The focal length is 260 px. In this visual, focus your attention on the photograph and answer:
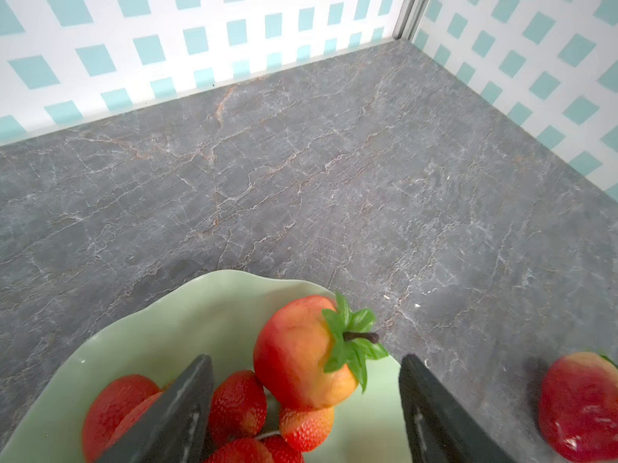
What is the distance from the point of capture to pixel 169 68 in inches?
13.62

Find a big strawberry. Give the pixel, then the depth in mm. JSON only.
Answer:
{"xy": [299, 352], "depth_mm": 134}

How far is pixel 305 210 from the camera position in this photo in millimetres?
284

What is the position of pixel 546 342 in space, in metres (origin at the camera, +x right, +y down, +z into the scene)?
(0.226, 0.099, 0.254)

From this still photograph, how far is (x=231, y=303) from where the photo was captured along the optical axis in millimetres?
178

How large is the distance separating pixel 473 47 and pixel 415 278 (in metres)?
0.45

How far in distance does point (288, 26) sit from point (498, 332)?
1.542 ft

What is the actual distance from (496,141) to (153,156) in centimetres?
46.9

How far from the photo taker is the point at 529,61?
411 mm

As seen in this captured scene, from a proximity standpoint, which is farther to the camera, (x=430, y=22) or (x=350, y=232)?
(x=430, y=22)

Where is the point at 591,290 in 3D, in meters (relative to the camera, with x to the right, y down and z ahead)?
(0.306, 0.060, 0.289)

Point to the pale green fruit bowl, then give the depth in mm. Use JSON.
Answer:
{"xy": [154, 340], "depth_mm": 163}

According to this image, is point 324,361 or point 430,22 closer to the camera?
point 324,361

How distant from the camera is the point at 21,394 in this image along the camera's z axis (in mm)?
181

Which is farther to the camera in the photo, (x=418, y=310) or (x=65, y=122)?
(x=65, y=122)

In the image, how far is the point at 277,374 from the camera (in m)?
0.14

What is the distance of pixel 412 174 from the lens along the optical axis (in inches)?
13.09

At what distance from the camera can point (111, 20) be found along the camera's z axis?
27.9 cm

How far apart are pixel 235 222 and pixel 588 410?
31.6cm
